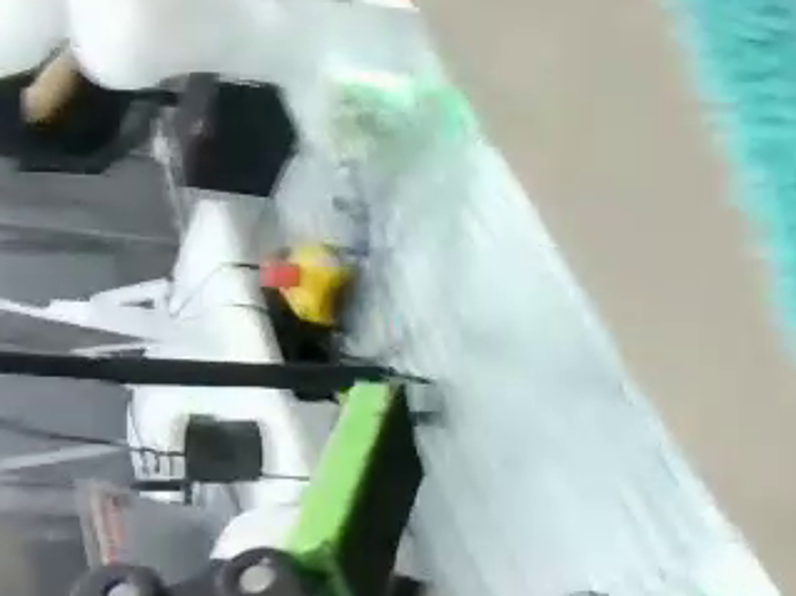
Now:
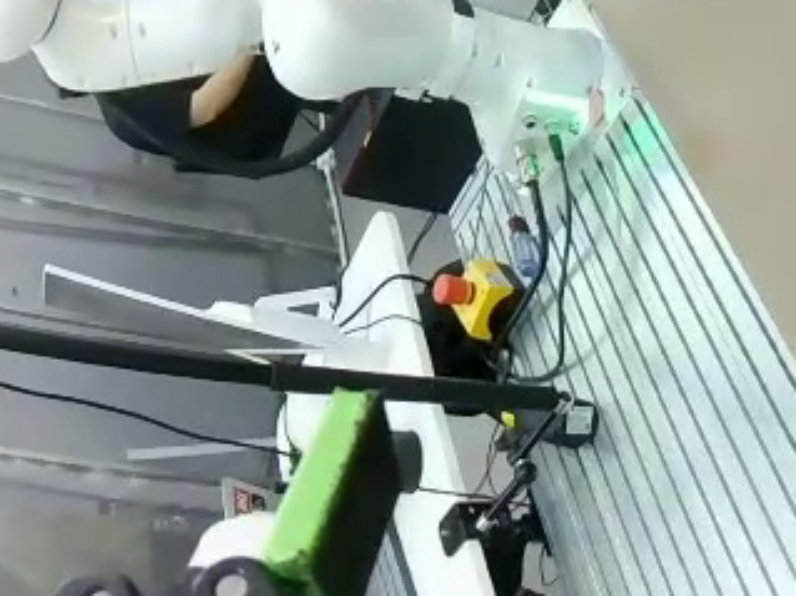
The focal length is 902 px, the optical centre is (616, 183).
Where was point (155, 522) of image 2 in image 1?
[31, 532]
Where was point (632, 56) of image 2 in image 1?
[437, 29]
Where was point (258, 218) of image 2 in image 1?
[102, 214]
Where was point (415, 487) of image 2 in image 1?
[259, 474]
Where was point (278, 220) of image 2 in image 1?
[121, 215]
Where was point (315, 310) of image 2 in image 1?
[150, 303]
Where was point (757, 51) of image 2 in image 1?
[552, 19]
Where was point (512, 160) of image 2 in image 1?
[331, 140]
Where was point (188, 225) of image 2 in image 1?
[34, 228]
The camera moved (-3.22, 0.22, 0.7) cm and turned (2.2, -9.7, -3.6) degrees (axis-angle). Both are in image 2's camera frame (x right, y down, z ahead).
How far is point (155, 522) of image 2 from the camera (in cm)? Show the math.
Match in image 1: (31, 532)
Lens distortion: too large to triangulate
Depth by eye ~ 257.8 cm
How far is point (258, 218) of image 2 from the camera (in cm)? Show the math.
Match in image 1: (102, 214)
Lens distortion: too large to triangulate
Depth by eye ~ 417.0 cm
